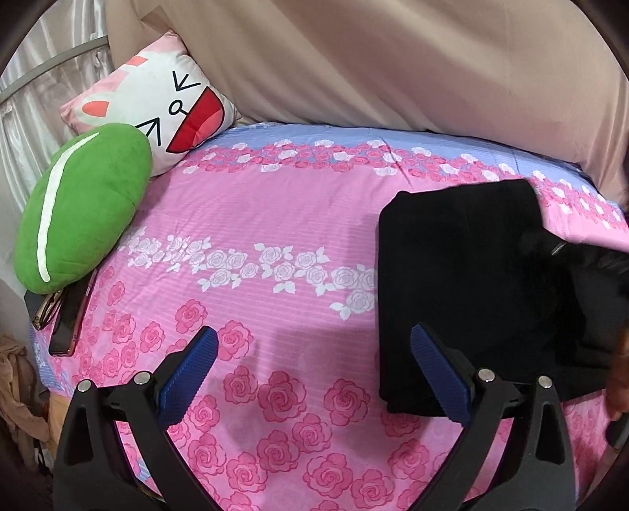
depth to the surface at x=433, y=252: 20.6cm
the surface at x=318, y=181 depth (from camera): 35.6cm
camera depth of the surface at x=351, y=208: 30.3cm
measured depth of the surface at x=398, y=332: 17.4cm
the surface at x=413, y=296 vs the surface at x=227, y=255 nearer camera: the surface at x=413, y=296
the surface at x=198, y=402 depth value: 15.8cm
